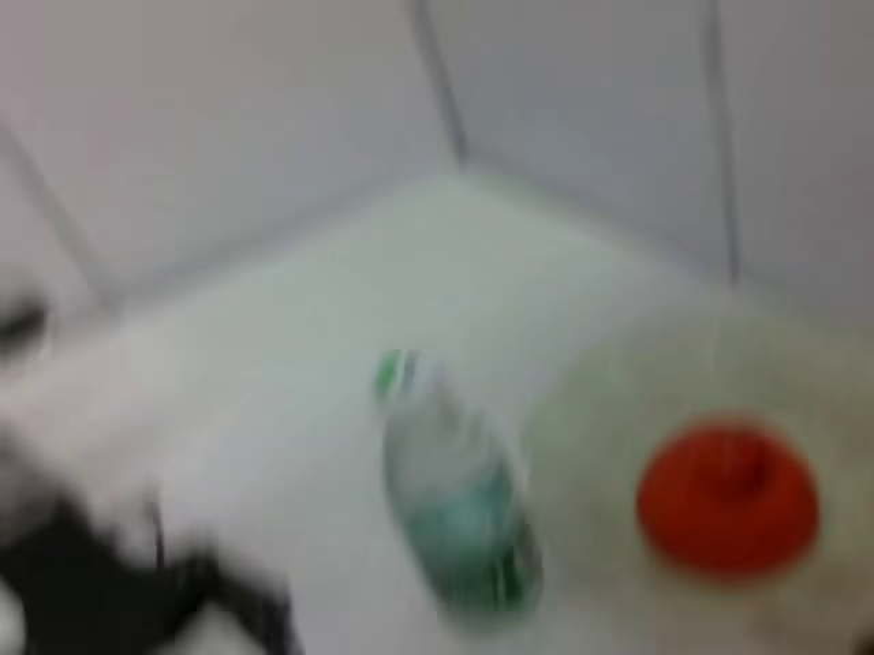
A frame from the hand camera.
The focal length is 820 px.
the red fruit est. width: 8.5 cm
which farther the bottle or the plate: the plate
